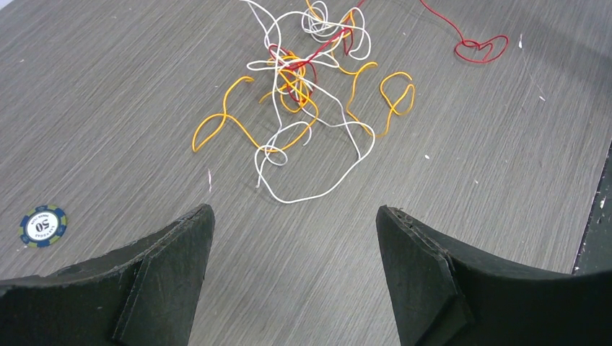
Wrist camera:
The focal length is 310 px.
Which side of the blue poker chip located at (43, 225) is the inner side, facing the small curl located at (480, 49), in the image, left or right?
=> Right.
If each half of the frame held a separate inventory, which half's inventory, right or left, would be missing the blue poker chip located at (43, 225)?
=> Right.
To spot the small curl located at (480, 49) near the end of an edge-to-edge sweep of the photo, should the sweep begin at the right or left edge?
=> Left.
